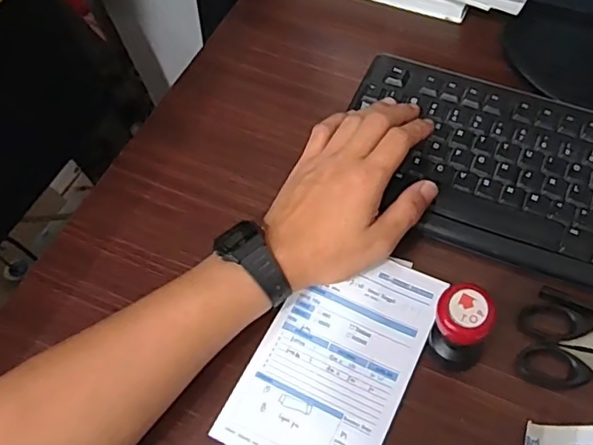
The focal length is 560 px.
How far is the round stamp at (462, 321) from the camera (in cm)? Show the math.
Edges: (479, 286), (444, 364)
Real span ≈ 5.5 cm
Span in pixels = √((479 - 444)² + (364 - 286)²) = 85 px
Depth = focal length · real span / span in pixels = 560 · 5.5 / 85 = 36.2 cm
